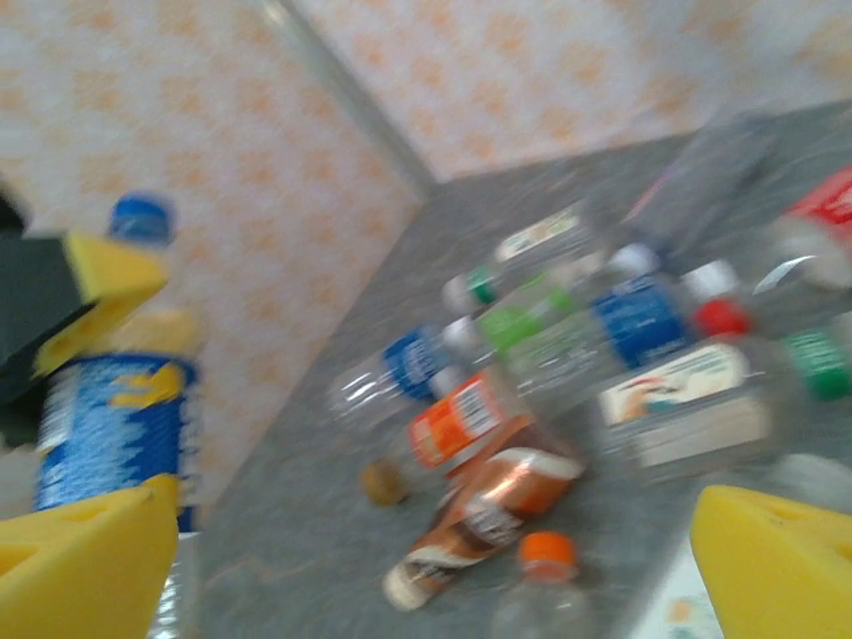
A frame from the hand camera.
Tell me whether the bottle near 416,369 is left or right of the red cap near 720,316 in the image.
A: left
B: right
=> A
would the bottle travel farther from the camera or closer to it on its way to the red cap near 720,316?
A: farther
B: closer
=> B
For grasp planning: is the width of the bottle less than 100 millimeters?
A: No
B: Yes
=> B
